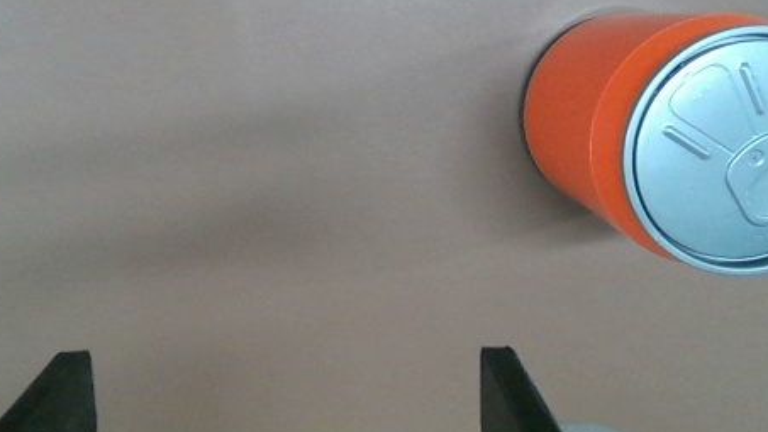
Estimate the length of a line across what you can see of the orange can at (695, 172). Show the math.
Real size ≈ 16.9 cm
Edge pixels: (694, 264), (698, 13)
Apparent size = √((698 - 694)² + (264 - 13)²) = 251 px
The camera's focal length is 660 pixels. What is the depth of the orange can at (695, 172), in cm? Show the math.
Depth = focal length × real size / apparent size = 660 × 16.9 / 251 = 44.4 cm
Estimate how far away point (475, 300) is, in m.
0.66
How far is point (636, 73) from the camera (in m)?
0.44
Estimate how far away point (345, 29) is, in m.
0.62
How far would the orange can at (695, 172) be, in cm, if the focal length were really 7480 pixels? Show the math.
Depth = focal length × real size / apparent size = 7480 × 16.9 / 251 = 503.6 cm
